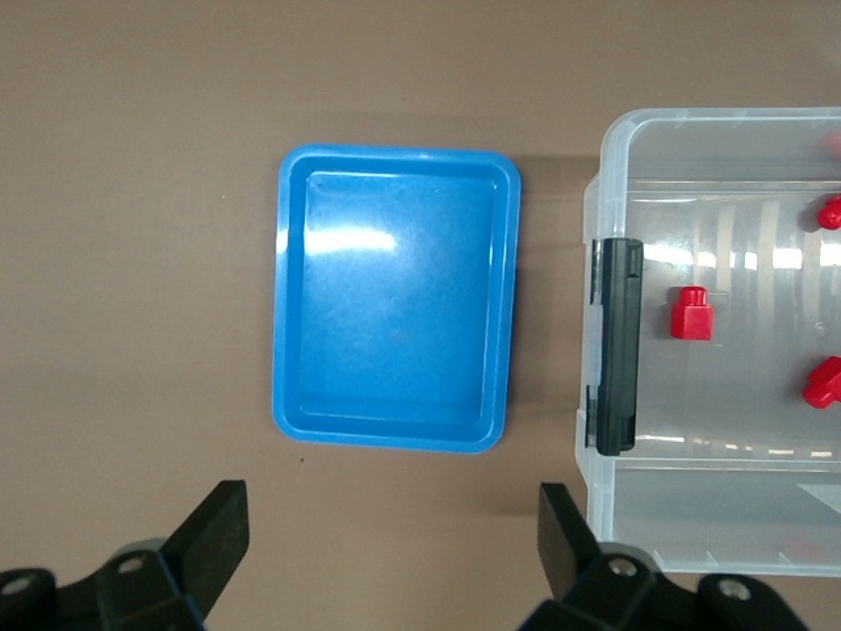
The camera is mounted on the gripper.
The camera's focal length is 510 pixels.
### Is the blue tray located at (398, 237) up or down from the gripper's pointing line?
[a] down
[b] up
[b]

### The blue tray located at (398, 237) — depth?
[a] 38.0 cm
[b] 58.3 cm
[b]

